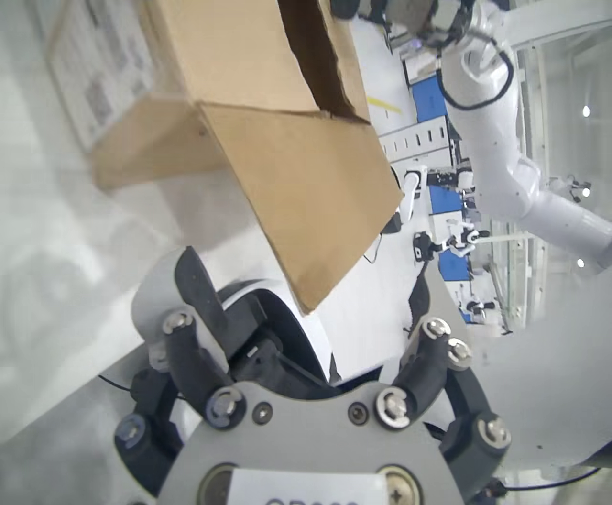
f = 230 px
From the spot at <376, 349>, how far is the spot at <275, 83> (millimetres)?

2649 millimetres

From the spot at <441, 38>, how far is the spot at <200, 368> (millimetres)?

382 millimetres

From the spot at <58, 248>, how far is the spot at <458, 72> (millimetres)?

476 millimetres

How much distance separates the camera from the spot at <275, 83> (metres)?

0.156 metres

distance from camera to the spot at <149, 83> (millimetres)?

110 millimetres

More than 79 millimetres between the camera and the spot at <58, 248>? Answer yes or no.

yes

